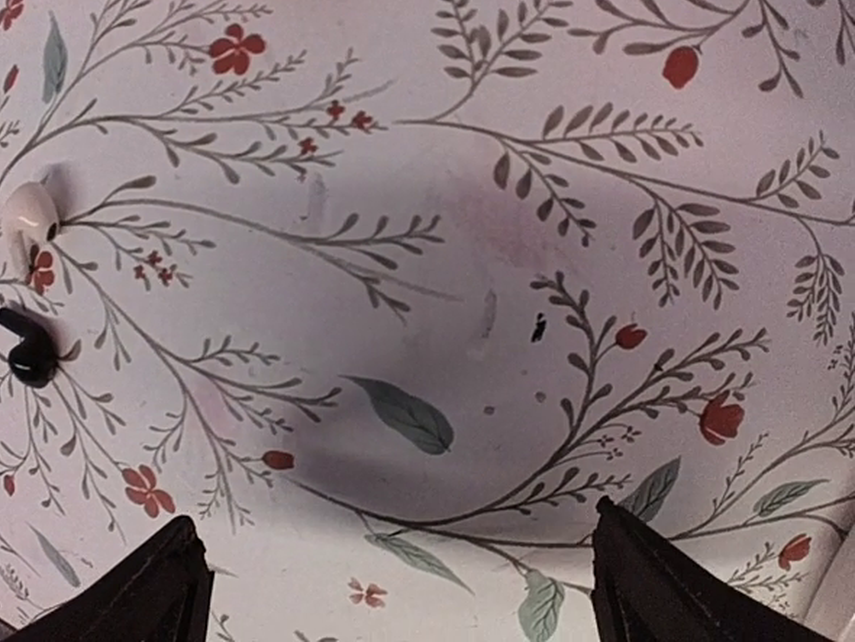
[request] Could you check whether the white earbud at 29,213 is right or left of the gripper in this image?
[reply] Left.
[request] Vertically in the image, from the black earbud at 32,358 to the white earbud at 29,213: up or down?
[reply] Up.
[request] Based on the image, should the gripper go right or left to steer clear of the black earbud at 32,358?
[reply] Right.
